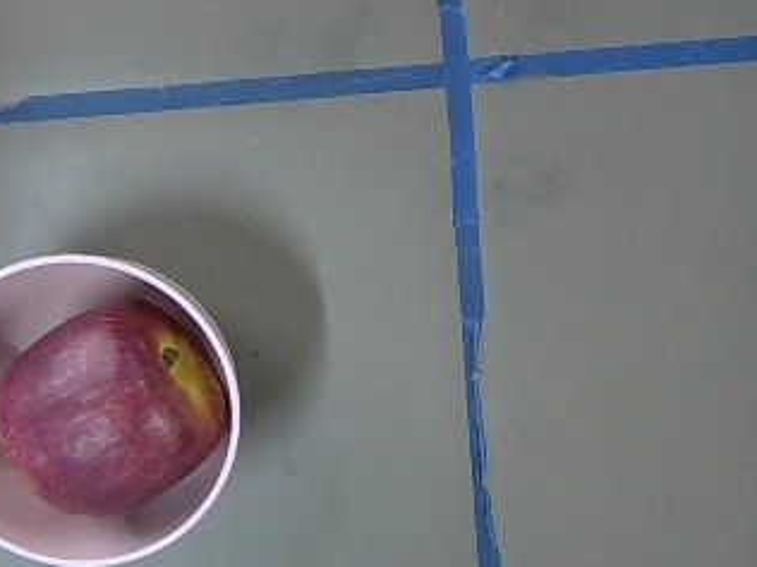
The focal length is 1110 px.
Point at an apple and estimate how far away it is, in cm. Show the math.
Location: (113, 405)
Edges: (20, 469), (200, 349)
Span in the image = √((200 − 20)² + (469 − 349)²) = 216 px
True span ≈ 7.8 cm
Depth = focal length × true span / span in the image = 1110 × 7.8 / 216 = 40.1 cm
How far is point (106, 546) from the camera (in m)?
0.43
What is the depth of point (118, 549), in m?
0.42
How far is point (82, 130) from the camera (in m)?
0.45
